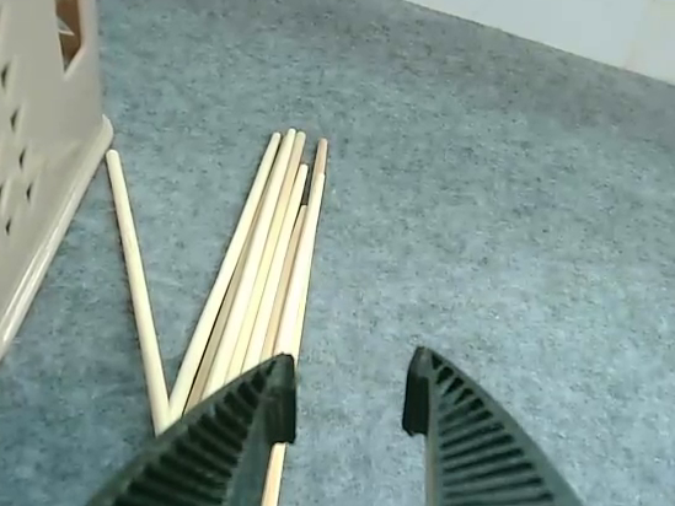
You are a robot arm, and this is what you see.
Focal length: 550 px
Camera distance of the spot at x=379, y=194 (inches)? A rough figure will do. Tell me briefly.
Approximately 10 inches.
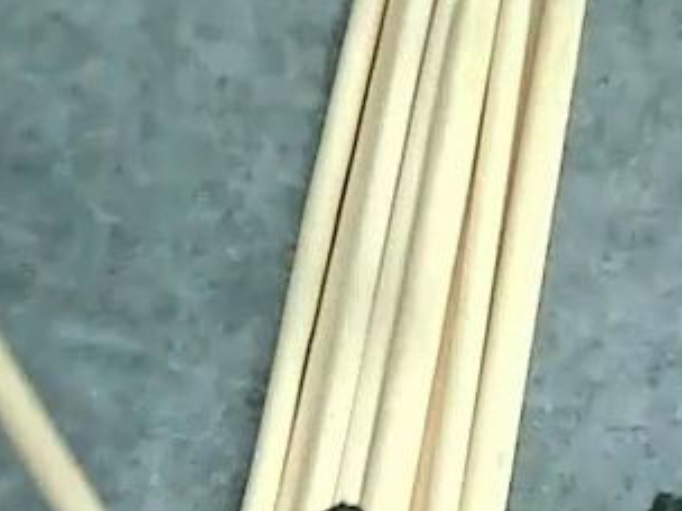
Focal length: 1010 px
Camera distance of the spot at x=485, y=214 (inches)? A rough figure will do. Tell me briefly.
Approximately 7 inches.
